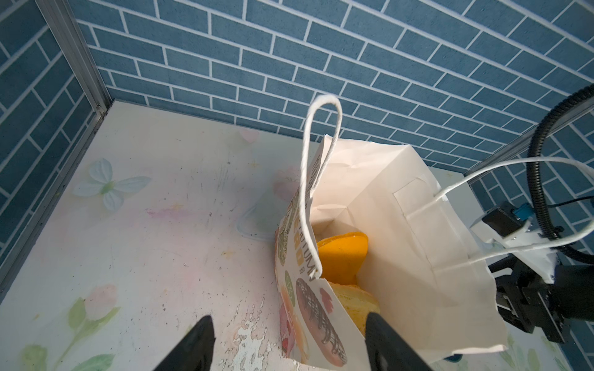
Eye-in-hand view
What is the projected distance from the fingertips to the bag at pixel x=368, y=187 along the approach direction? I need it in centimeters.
20.5

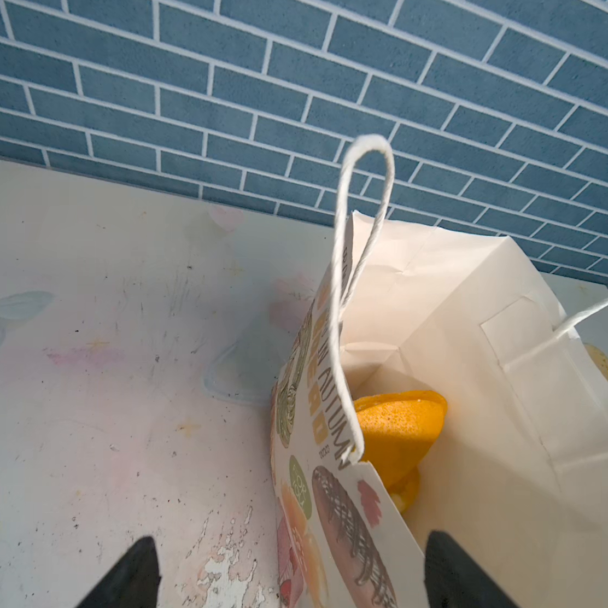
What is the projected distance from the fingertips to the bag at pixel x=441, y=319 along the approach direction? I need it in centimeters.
19.7

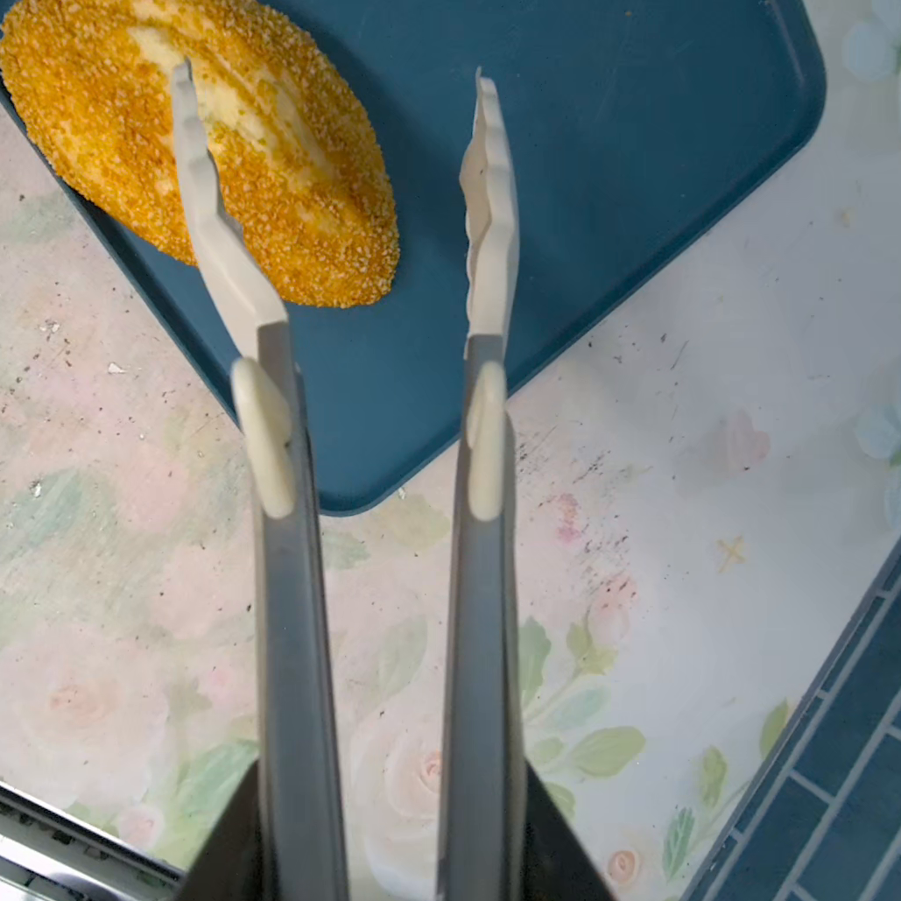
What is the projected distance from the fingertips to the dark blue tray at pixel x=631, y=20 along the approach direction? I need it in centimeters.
31.5

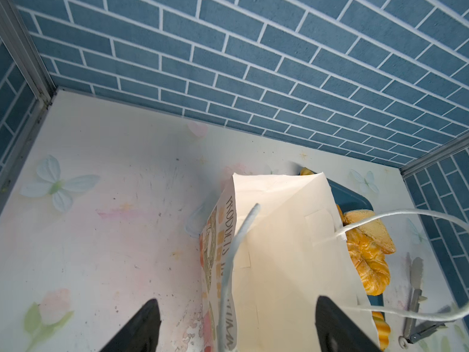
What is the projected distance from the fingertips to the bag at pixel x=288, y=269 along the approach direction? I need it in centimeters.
16.4

